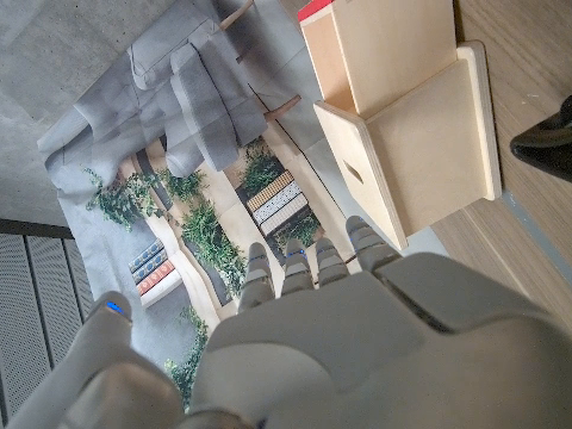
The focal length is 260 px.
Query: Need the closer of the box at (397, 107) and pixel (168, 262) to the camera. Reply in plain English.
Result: Between the box at (397, 107) and pixel (168, 262), the one that comes first in depth is the box at (397, 107).
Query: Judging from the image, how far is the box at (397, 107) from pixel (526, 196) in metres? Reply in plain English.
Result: Pixel (526, 196) lies at a distance from the box at (397, 107) of about 0.155 meters.
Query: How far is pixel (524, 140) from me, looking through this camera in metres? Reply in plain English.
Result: From the lens, pixel (524, 140) is about 0.182 meters away.
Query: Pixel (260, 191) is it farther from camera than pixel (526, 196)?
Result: Yes.
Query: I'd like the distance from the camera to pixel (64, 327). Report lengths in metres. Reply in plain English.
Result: From the viewpoint of this photo, pixel (64, 327) is 1.203 meters away.
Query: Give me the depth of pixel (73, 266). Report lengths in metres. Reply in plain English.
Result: From where the picture was taken, pixel (73, 266) is about 1.435 meters away.
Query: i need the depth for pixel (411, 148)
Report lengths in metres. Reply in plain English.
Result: Seen from the camera, pixel (411, 148) lies at a depth of 0.267 meters.
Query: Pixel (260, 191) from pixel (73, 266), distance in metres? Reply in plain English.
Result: Going straight from pixel (260, 191) to pixel (73, 266) covers 1.496 meters.
